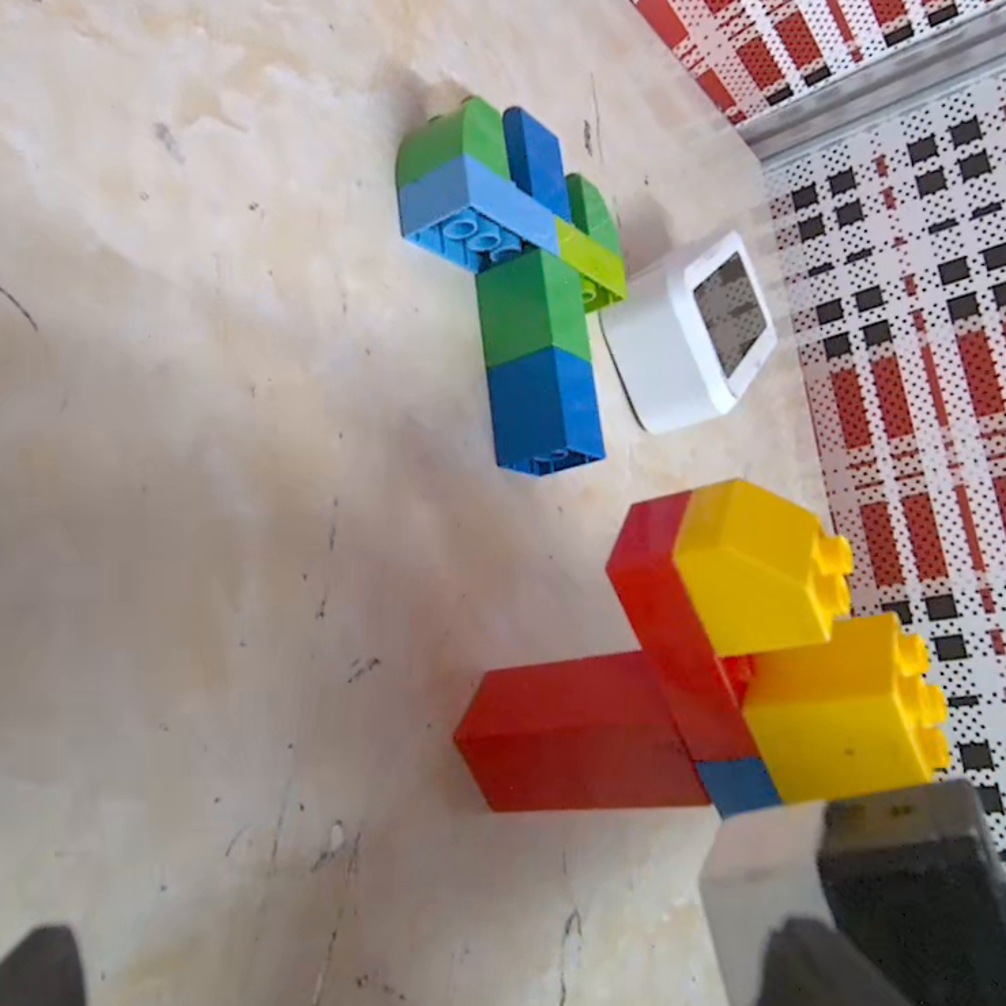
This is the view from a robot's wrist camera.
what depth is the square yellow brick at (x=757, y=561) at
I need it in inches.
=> 8.9
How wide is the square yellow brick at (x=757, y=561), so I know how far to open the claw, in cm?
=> 4.5
